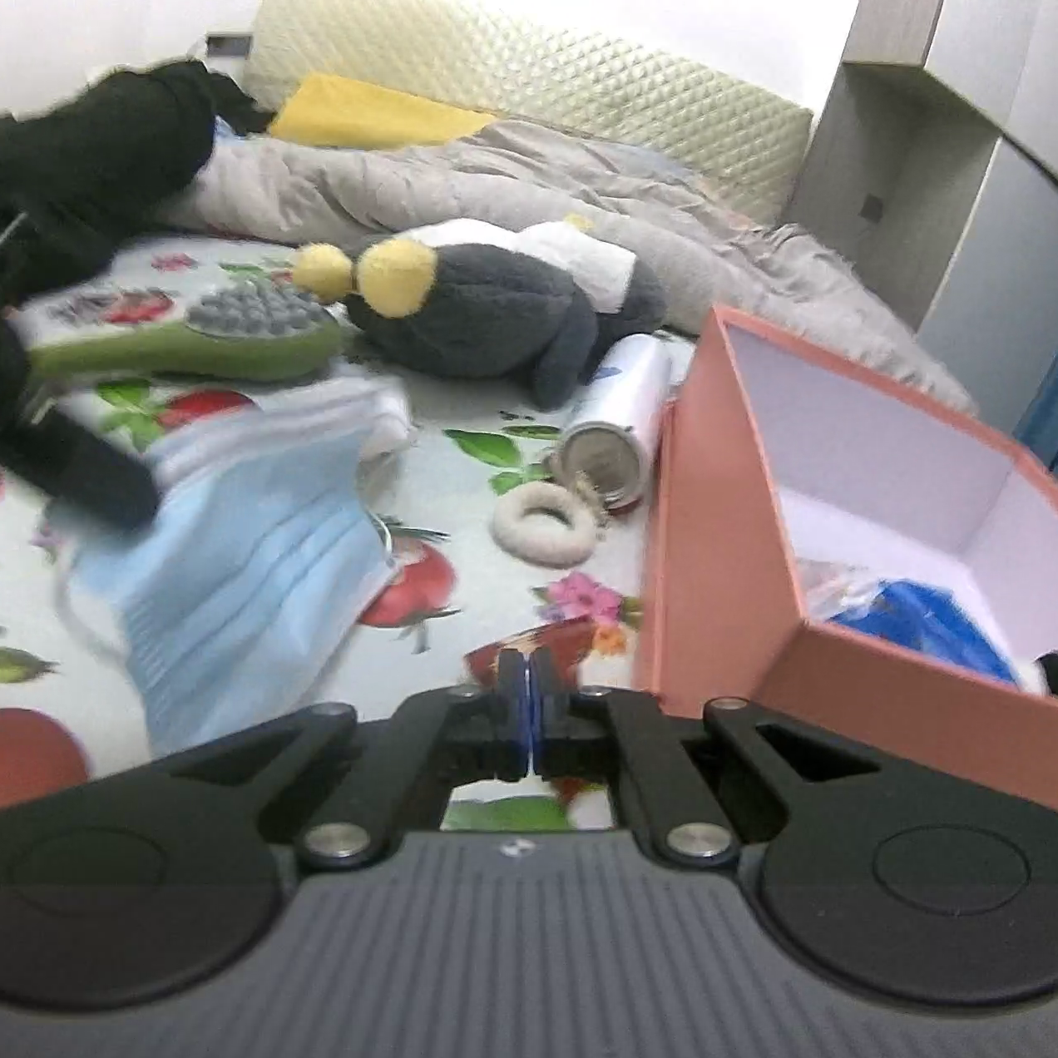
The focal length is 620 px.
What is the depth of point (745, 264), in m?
0.87
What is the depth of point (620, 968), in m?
0.04
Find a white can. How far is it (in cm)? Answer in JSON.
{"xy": [610, 437], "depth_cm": 35.7}
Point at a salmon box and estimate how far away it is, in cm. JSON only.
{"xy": [790, 456], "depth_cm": 44.9}
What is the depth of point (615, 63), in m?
1.53
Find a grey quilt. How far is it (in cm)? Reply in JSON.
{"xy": [790, 272], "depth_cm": 92.5}
